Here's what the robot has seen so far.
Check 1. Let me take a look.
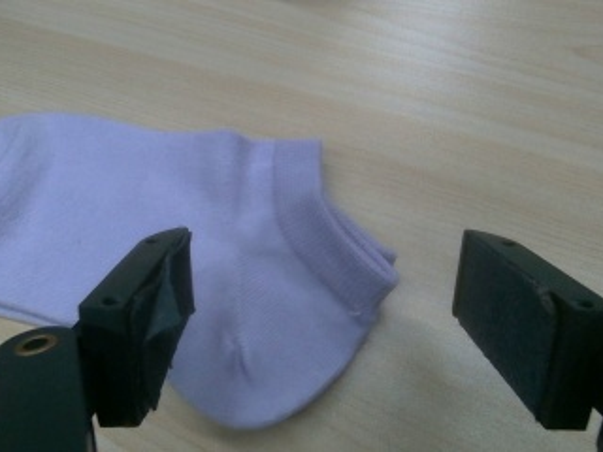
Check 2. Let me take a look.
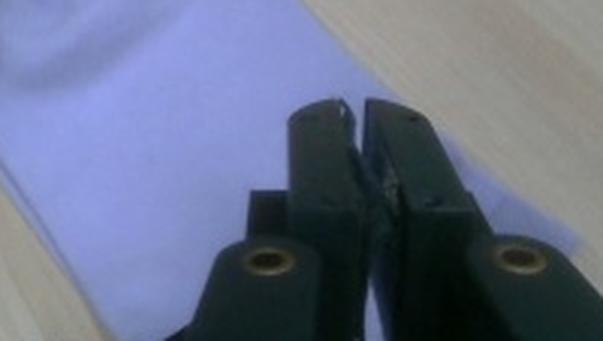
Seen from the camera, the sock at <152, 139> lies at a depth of 16 cm.
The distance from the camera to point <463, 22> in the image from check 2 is 17 cm.
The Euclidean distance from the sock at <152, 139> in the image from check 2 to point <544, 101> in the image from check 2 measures 10 cm.
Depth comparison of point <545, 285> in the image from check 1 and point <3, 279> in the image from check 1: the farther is point <3, 279> in the image from check 1.
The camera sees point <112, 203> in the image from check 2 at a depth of 16 cm.
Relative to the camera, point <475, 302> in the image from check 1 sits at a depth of 9 cm.
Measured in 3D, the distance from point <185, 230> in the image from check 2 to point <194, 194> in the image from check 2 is 1 cm.
